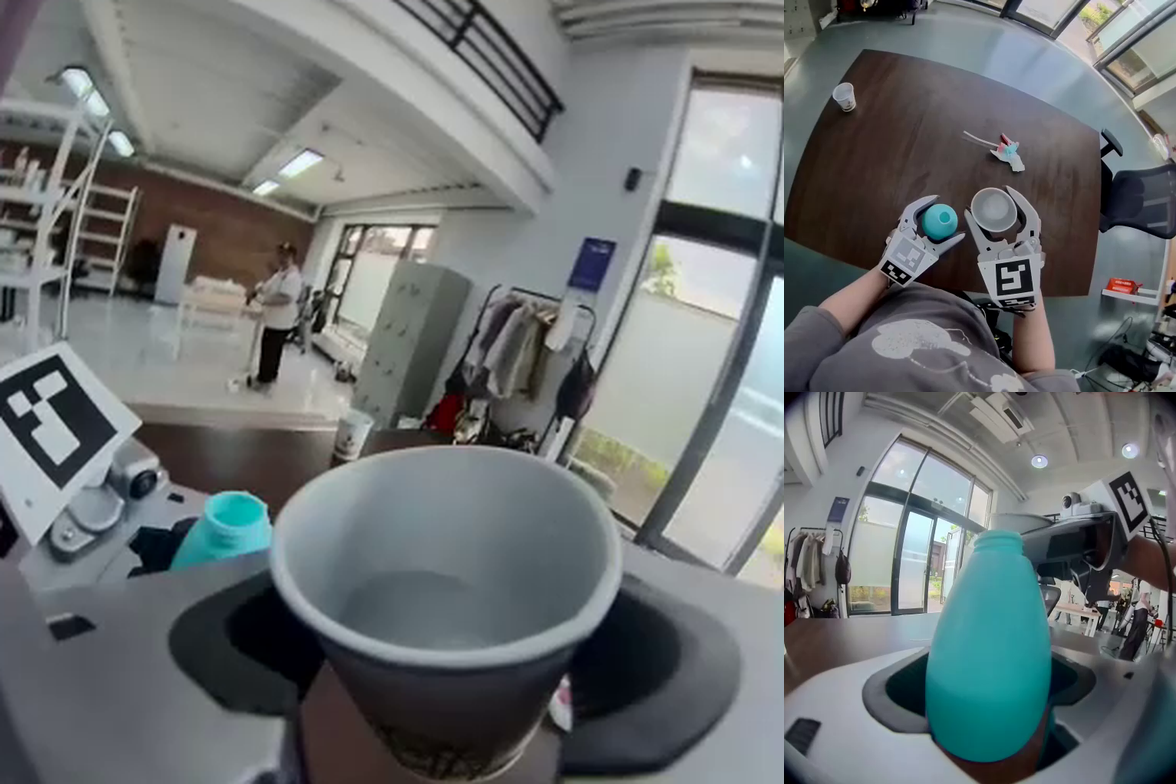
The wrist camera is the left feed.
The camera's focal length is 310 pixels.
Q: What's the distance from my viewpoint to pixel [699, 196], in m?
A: Around 1.541 m.
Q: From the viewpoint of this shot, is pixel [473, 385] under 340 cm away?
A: Yes.
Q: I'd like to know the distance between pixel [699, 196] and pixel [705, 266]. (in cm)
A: About 65.0 cm apart.
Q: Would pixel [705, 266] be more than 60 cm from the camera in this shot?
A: Yes.
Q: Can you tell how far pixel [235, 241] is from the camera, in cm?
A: About 611.2 cm from the camera.
